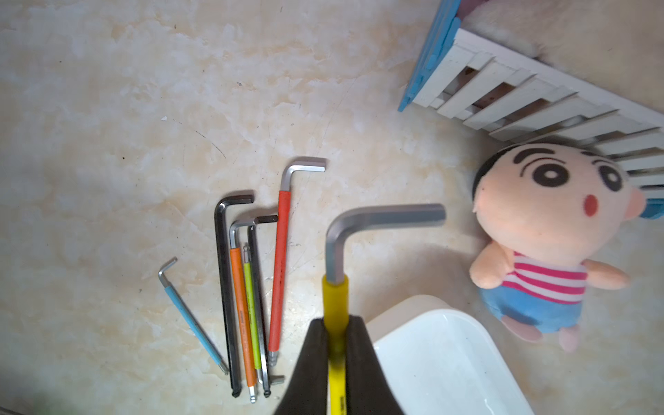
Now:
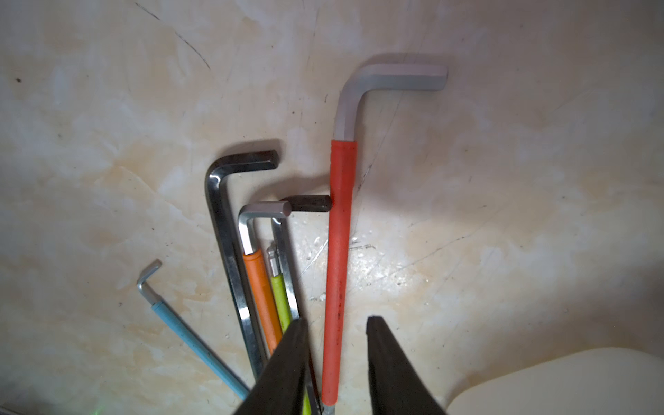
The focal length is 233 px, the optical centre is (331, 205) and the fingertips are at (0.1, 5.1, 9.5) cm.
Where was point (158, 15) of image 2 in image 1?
[205, 136]
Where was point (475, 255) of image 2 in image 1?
[349, 247]
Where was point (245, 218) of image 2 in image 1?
[233, 227]
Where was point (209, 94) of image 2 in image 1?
[223, 169]
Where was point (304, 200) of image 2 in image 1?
[265, 217]
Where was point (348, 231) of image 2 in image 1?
[287, 235]
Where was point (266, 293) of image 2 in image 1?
[240, 273]
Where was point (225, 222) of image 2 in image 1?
[222, 231]
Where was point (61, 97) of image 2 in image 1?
[144, 166]
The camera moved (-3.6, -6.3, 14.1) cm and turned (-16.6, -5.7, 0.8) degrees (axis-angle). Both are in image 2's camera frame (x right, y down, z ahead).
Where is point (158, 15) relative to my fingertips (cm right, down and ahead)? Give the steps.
Same point in image 1: (205, 136)
Lens distortion: small
With the camera's turn undone = (205, 136) rotated by (16.6, 5.7, -0.8) degrees = (217, 61)
Shift in x = 217 − 158 = 59 px
Pixels from centre = 217 − 331 = -114 px
Depth = (focal length × move right − pixels from centre × move ahead) ÷ shift = (233 × (-3.6) − (-114) × 14.1) ÷ 59 = (-838.8 − (-1607.4)) ÷ 59 = 768.6 ÷ 59 = 13.0 cm
Right of the camera ≈ -9.7 cm
Down from the camera ≈ -9.9 cm
Offset = (right, down, depth) − fingertips = (-9.7, -9.9, 13.0) − (0.1, 5.1, 9.5) = (-9.8, -15.0, 3.5) cm
Between the fingers? no
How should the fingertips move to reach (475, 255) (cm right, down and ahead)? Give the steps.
Same point in image 1: (349, 247)
Lens distortion: small
With the camera's turn undone = (349, 247) rotated by (16.6, 5.7, -0.8) degrees = (373, 179)
Shift in x = 373 − 475 = -102 px
Pixels from centre = 373 − 331 = 42 px
Depth = (focal length × move right − pixels from centre × move ahead) ÷ shift = (233 × (-3.6) − 42 × 14.1) ÷ (-102) = (-838.8 − 592.2) ÷ (-102) = -1431 ÷ (-102) = 14.0 cm
Right of the camera ≈ 8.6 cm
Down from the camera ≈ 2.8 cm
Offset = (right, down, depth) − fingertips = (8.6, 2.8, 14.0) − (0.1, 5.1, 9.5) = (8.5, -2.3, 4.5) cm
Between the fingers? no
